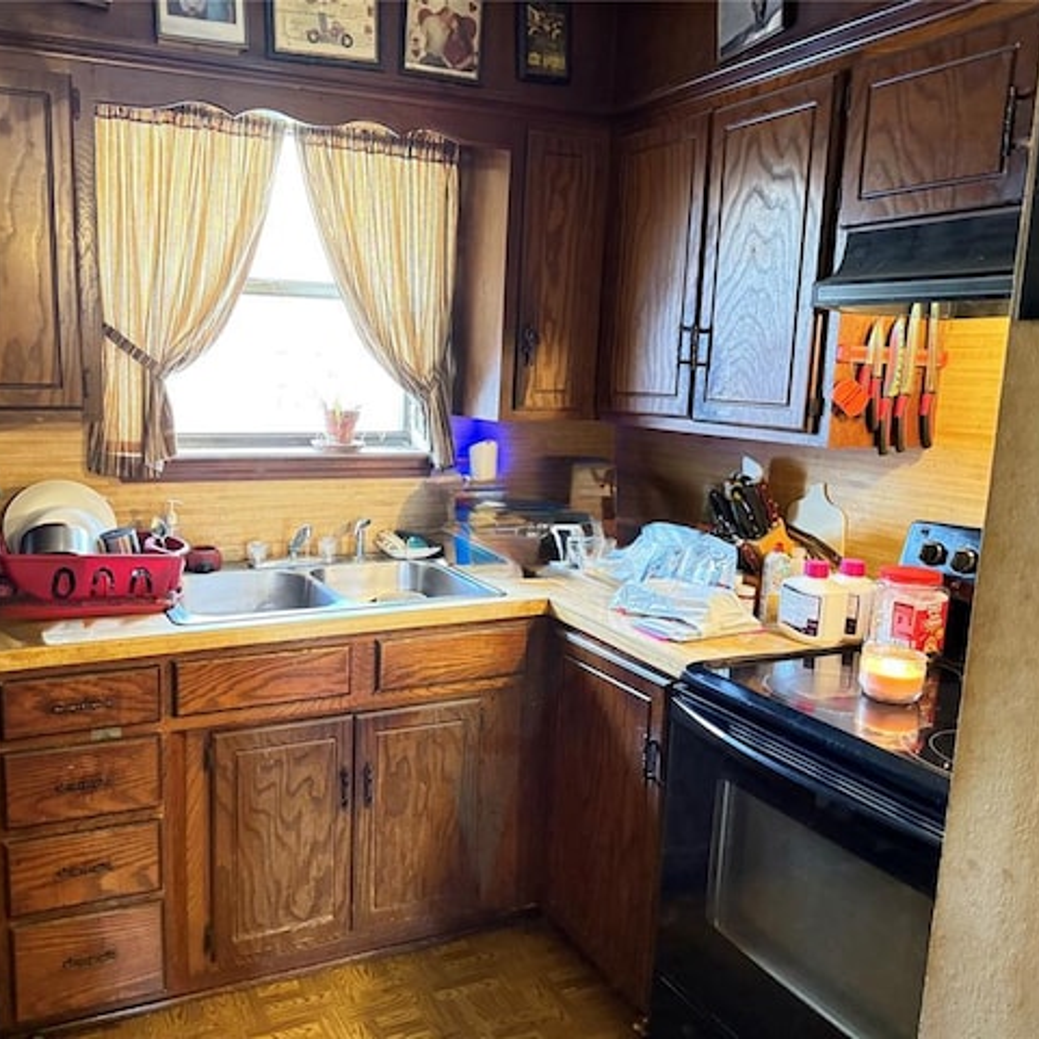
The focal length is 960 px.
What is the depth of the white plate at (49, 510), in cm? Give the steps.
Edges: (0, 517), (116, 517)
Actual size across the line of sight: about 30.1 cm
Size in pixels = 116 - 0 = 116 px
Depth = focal length * actual size / size in pixels = 960 * 30.1 / 116 = 249.1 cm
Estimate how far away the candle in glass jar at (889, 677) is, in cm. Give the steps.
Edges: (858, 673), (927, 673)
Actual size across the line of sight: about 12.4 cm
Size in pixels = 927 - 858 = 69 px
Depth = focal length * actual size / size in pixels = 960 * 12.4 / 69 = 172.5 cm
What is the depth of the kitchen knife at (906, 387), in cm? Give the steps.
Edges: (919, 303), (899, 451)
Actual size across the line of sight: about 32.4 cm
Size in pixels = sqrt((919 - 899)^2 + (451 - 303)^2) = 149 px
Depth = focal length * actual size / size in pixels = 960 * 32.4 / 149 = 208.8 cm
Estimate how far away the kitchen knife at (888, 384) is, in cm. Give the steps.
Edges: (892, 320), (885, 454)
Actual size across the line of sight: about 28.8 cm
Size in pixels = sqrt((892 - 885)^2 + (454 - 320)^2) = 134 px
Depth = focal length * actual size / size in pixels = 960 * 28.8 / 134 = 206.3 cm
